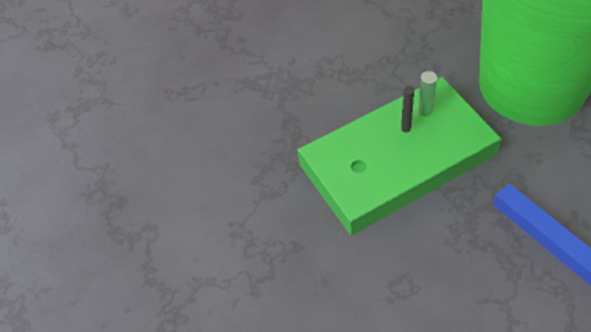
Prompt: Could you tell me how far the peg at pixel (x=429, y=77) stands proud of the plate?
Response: 24 mm

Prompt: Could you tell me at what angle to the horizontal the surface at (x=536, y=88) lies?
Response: 84°

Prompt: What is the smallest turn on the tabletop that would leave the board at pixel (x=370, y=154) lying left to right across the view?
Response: 30°

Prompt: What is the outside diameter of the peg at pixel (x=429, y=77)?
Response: 7 mm

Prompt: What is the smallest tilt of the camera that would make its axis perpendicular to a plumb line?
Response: 55°

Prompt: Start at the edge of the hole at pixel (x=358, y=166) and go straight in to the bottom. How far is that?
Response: 3 mm

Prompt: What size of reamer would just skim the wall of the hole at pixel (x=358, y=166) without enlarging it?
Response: 7 mm

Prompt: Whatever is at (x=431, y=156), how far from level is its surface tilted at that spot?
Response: 0°

